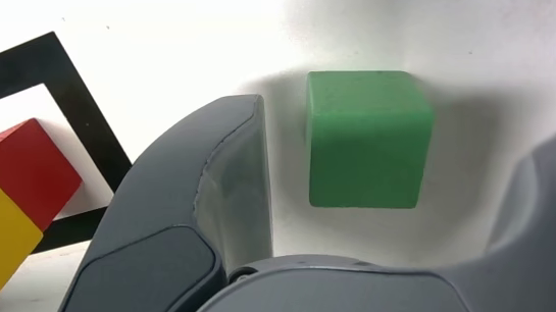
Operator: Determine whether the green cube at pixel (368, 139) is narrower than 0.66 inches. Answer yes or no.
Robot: No
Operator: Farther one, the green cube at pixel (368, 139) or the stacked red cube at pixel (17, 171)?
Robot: The stacked red cube
